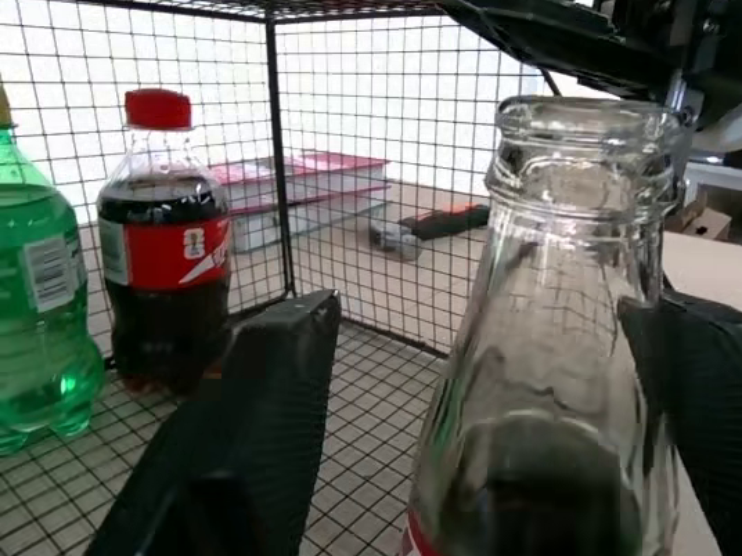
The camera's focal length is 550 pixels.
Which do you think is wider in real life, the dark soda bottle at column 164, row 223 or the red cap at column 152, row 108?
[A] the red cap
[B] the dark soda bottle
[B]
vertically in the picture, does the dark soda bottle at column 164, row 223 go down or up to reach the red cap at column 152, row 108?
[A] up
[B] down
[A]
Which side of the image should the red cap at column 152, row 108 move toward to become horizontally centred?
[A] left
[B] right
[B]
